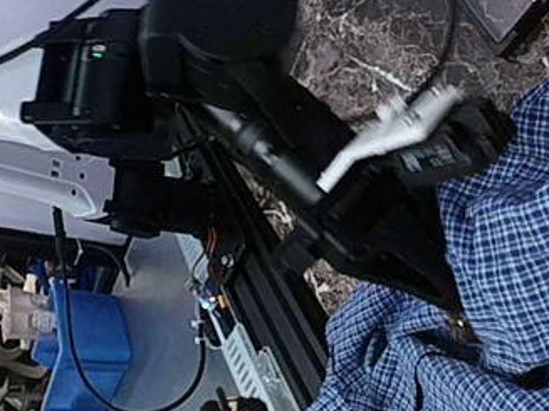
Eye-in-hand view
i need the depth for pixel <32, 165>
Use a full sentence.
Answer:
Measured from the camera, pixel <32, 165> is 49.8 cm away.
Pixel <141, 338> vs pixel <538, 227>, which is nearer the lens? Use a full sentence.
Answer:
Of pixel <141, 338> and pixel <538, 227>, the shallower in depth is pixel <538, 227>.
Tell me the distance between pixel <141, 338> and pixel <271, 316>. Use a full sentence.
Answer:
The distance from pixel <141, 338> to pixel <271, 316> is 34.3 cm.
Compare the depth of pixel <271, 316> and pixel <32, 368>; which is closer to the camera? Use a full sentence.
Answer:
Out of pixel <271, 316> and pixel <32, 368>, closest to the camera is pixel <271, 316>.
Pixel <412, 47> closer than 18 cm to the lens?
Answer:
nope
Report the depth value at pixel <502, 69>. Use a full sentence.
Answer:
The camera sees pixel <502, 69> at a depth of 35.1 cm.
Roughly how far is pixel <32, 368> from pixel <502, 69> in the actual scene? Use a full sentence.
Answer:
Pixel <32, 368> and pixel <502, 69> are 303.5 cm apart.
For the log: distance between pixel <32, 165> and pixel <412, 47>? Use a full sentence.
Answer:
The segment joining pixel <32, 165> and pixel <412, 47> has a length of 34.9 cm.
